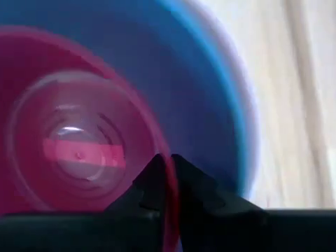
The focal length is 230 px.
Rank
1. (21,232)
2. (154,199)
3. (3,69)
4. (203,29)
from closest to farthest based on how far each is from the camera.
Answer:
(21,232) → (154,199) → (3,69) → (203,29)

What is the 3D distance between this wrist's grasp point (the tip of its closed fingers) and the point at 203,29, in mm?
116

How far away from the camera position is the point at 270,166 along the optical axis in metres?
0.19

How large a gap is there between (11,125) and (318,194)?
0.24 m

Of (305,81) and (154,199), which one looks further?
(305,81)

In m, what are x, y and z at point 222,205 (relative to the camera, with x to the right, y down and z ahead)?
(0.015, 0.021, 0.062)

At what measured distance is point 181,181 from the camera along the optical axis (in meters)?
0.08

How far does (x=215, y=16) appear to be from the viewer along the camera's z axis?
178 mm

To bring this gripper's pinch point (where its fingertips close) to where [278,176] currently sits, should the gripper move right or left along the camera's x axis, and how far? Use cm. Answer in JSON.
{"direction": "right", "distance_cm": 8.9}

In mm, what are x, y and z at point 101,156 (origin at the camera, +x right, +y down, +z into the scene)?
(-43, 20, 142)

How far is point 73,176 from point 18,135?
0.04m

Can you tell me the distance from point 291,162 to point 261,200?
1.55 inches

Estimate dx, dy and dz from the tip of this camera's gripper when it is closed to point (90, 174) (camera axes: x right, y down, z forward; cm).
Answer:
(-5.1, 1.2, 3.3)

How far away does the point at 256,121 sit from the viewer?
0.618 ft

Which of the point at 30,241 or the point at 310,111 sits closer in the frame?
the point at 30,241

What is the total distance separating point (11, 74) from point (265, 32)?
0.590ft

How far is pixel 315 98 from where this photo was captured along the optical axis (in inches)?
7.54

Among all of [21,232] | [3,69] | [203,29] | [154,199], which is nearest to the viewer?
[21,232]

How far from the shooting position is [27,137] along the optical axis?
13.6cm

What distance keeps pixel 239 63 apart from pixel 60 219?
0.585 feet

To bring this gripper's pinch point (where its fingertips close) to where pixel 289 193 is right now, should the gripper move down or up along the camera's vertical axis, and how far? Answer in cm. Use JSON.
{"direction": "down", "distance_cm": 3.6}

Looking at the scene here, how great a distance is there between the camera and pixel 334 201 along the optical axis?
198mm

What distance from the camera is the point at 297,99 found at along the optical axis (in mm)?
190

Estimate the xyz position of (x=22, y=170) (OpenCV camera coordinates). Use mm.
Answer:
(-93, 29, 137)

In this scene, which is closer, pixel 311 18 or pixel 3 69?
pixel 3 69

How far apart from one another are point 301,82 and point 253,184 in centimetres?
9.0

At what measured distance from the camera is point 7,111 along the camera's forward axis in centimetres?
12.6
